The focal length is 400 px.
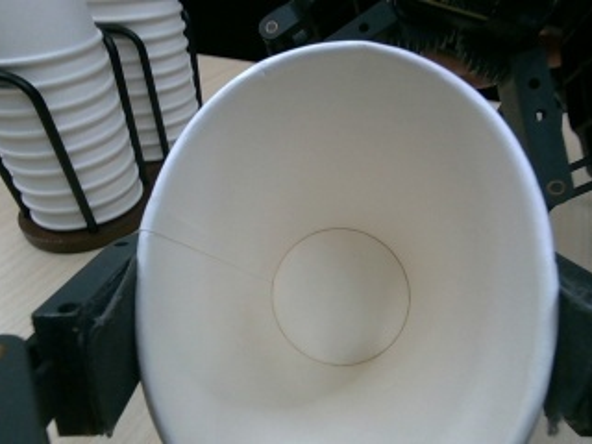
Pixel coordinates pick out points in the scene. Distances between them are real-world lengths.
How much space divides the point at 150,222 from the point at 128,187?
243 mm

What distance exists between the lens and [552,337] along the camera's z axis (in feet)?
0.222

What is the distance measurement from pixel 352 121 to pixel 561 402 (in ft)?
0.214

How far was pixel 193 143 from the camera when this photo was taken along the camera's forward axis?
82mm

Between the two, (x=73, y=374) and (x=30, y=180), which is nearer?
(x=73, y=374)

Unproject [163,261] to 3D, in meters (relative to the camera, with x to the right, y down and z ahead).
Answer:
(-0.028, 0.008, 0.083)

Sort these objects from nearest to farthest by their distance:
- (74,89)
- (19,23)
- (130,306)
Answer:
1. (130,306)
2. (19,23)
3. (74,89)

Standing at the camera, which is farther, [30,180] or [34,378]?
[30,180]

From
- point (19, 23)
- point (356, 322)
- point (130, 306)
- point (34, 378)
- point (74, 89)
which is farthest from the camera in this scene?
point (74, 89)

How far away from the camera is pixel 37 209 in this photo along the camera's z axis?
0.280 meters

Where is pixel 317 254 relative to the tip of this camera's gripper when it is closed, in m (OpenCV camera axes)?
(0.000, 0.002, 0.011)

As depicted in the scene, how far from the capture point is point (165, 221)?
3.27 inches

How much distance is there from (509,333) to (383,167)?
0.146 ft

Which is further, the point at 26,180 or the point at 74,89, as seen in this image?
the point at 26,180

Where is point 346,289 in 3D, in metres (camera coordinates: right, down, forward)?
(0.015, 0.021, 0.123)

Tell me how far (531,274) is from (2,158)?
0.316 meters

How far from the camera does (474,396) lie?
7.4 cm

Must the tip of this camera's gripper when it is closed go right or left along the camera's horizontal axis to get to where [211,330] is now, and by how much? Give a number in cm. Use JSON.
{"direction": "left", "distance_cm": 2.6}

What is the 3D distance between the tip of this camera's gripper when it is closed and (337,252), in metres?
0.012

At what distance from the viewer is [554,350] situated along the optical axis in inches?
2.64

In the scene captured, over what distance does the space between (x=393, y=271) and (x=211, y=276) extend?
0.178ft

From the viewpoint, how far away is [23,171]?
0.261m

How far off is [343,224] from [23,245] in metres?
0.286

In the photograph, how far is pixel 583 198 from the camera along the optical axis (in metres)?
0.332

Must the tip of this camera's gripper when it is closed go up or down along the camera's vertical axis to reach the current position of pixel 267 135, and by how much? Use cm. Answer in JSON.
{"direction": "up", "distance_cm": 2.7}

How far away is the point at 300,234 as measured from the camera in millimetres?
120

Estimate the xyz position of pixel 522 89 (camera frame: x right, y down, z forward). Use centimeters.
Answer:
(8.1, -4.7, 14.5)
